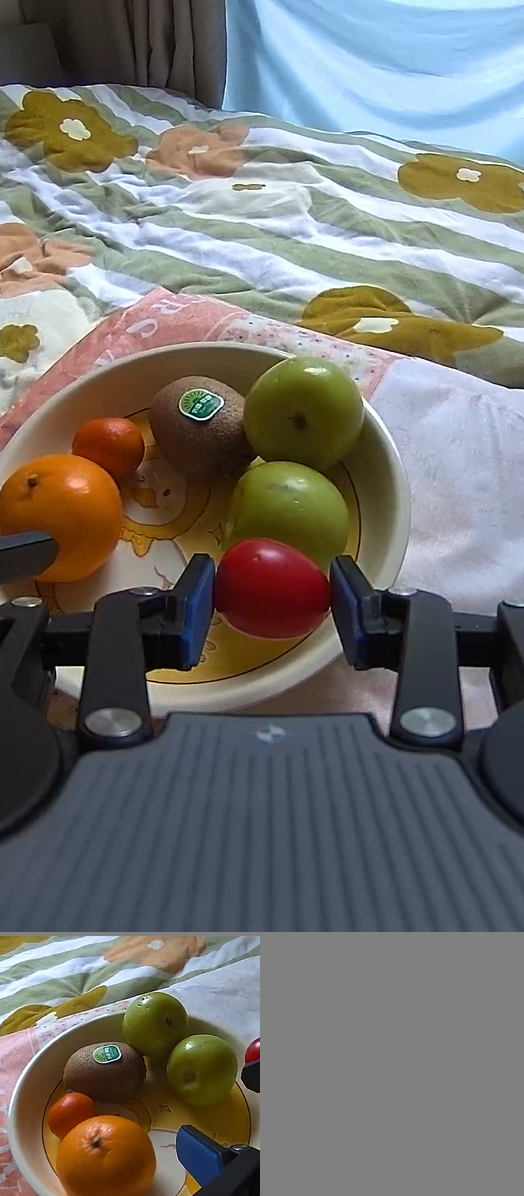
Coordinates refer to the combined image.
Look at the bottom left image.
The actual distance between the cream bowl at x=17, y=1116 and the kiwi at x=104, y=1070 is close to 2.8 inches.
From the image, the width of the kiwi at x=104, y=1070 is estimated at 2.5 inches.
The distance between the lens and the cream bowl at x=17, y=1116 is 8.8 inches.
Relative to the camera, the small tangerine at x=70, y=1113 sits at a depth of 8.6 inches.
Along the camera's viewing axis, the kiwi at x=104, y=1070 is 9.4 inches out.
